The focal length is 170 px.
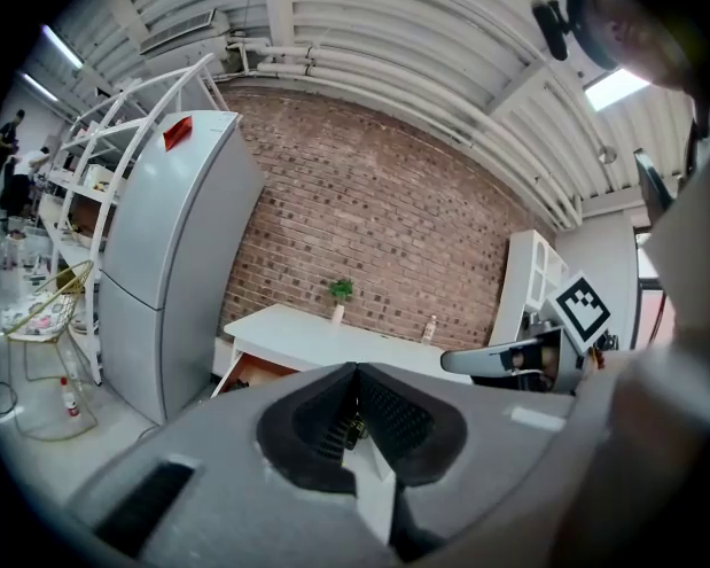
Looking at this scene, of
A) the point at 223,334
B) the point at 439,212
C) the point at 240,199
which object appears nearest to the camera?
the point at 240,199

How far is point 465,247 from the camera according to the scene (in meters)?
1.286

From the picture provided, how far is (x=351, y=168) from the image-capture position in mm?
1127

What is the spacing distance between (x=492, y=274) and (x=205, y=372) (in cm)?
241.1

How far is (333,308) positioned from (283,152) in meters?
1.213

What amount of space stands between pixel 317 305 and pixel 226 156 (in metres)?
0.957

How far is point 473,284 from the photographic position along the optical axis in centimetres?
131.0

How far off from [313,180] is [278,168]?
0.290 meters

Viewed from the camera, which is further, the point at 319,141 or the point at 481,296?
the point at 481,296

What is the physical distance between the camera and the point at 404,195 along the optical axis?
1.194 meters

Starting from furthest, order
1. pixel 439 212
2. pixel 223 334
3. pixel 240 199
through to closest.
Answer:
pixel 439 212, pixel 223 334, pixel 240 199

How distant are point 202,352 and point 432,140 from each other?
243.1 centimetres

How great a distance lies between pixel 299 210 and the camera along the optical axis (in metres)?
1.087

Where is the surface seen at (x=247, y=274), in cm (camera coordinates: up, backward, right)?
(5.8, -104.9, -71.9)

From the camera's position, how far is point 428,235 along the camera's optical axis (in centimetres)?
123.1

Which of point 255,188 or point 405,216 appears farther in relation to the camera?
point 405,216

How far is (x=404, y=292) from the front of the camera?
1.213 meters

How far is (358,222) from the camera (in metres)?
1.148

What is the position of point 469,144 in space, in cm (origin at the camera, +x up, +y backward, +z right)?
(124.4, -110.9, 102.6)

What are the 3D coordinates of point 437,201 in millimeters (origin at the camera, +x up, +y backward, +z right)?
(665, -1237, 667)

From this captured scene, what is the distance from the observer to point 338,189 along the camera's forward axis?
44.11 inches

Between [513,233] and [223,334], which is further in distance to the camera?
[513,233]

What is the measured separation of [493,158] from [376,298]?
175.1 cm
